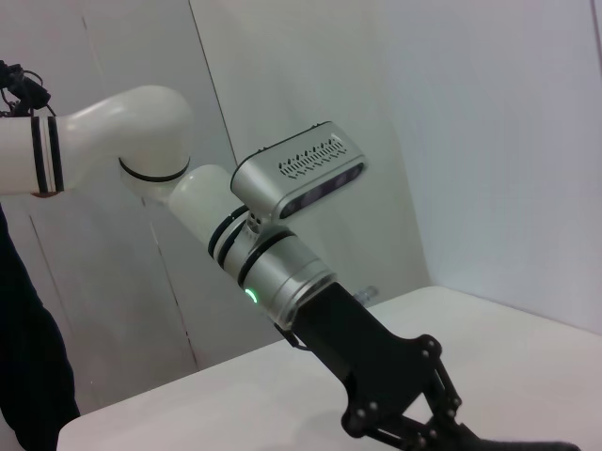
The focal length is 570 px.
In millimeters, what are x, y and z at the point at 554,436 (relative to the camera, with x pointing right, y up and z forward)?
(205, -174, 478)

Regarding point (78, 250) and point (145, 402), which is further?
point (78, 250)

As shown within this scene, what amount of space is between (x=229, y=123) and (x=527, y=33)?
1444mm

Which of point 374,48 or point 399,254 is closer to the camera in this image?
point 374,48

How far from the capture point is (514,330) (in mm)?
692

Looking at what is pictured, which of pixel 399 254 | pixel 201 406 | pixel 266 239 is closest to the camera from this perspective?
pixel 266 239

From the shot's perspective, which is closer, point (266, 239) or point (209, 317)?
point (266, 239)

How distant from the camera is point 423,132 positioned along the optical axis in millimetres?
834

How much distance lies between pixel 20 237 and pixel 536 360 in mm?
1582

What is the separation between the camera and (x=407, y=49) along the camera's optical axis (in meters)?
0.816

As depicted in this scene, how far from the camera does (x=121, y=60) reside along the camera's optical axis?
1.774 meters

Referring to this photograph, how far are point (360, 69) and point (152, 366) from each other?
4.174 feet

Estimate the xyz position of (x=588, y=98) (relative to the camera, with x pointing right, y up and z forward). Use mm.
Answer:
(273, 126, 560)

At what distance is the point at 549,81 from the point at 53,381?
1.396 m

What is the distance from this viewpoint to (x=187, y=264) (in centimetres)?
192.6

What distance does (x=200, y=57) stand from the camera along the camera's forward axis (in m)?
1.846

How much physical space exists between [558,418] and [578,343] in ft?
0.492

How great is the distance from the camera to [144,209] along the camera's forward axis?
1833 millimetres

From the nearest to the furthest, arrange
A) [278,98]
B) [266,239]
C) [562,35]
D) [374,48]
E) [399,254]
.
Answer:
[266,239]
[562,35]
[374,48]
[399,254]
[278,98]

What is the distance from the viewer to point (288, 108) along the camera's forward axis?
1.490 meters

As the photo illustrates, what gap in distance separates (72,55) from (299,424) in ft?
4.983

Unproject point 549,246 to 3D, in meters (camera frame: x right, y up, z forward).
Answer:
(0.279, -0.022, 0.661)

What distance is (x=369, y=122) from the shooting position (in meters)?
1.157
